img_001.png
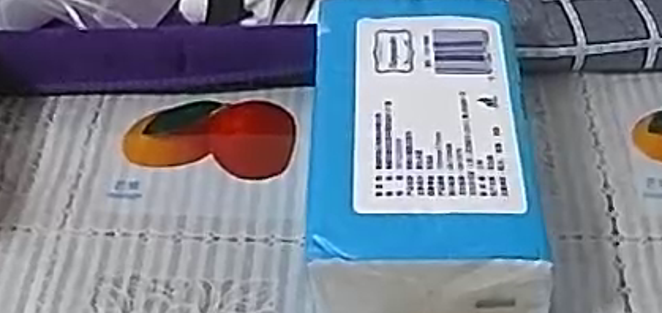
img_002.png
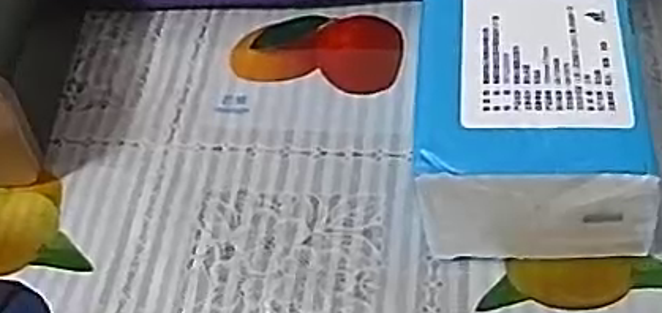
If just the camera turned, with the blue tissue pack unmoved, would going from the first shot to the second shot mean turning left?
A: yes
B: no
A
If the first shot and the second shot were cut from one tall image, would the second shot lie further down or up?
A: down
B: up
A
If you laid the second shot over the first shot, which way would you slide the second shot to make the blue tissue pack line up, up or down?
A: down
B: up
A
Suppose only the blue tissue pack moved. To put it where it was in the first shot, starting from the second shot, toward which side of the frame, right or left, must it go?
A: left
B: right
A
